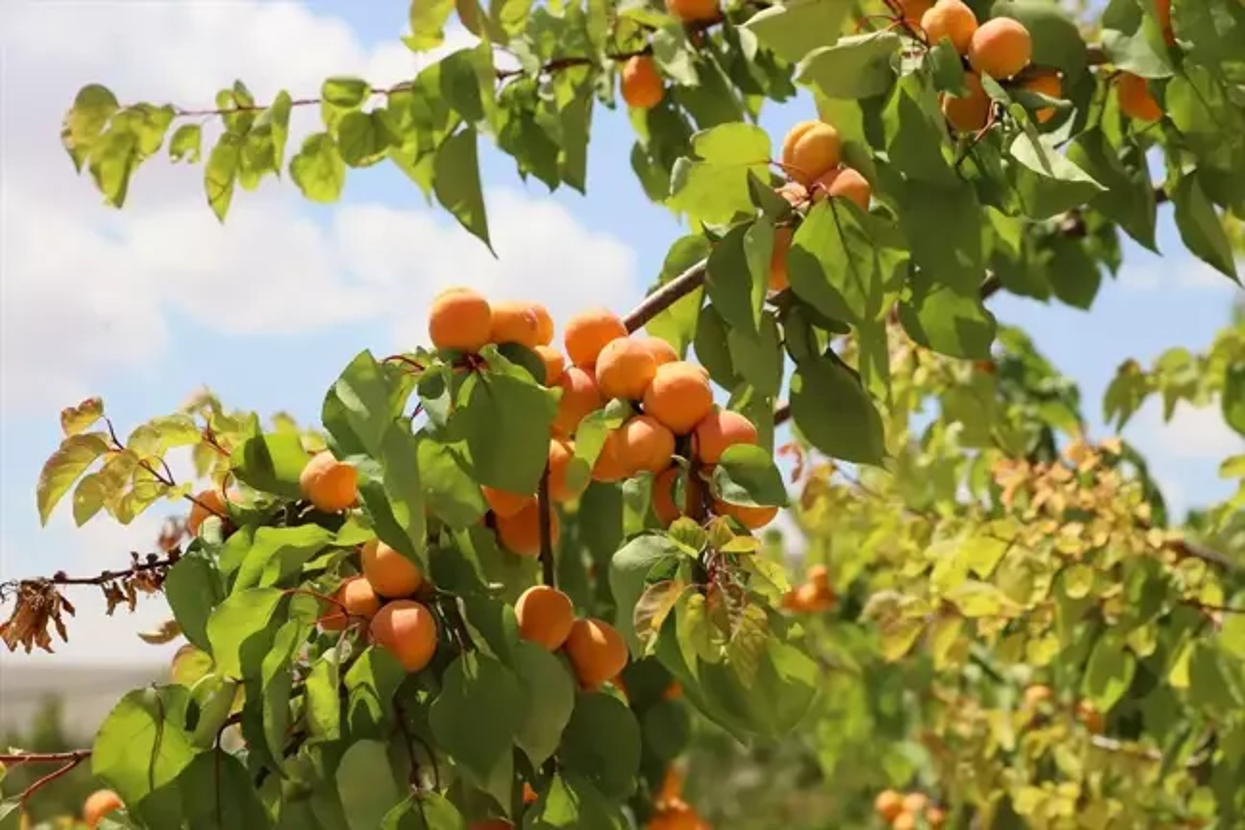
| 3D dist point column 579, row 394 to the green leaf at column 462, row 183 (feet) | 1.2 |
| Euclidean the cluster of apricot at column 586, row 392–the ripe apricot at column 679, row 396 (feet) | 0.2 |
| nearer item, the green leaf at column 462, row 183 vs the cluster of apricot at column 586, row 392 | cluster of apricot |
| how much farther point column 1146, row 598 is than point column 969, row 168 (feet) | 2.5 |
| camera range to the ripe apricot at column 679, row 396 (feet) | 3.9 |
| camera range to point column 352, row 698 (feet) | 3.9 |
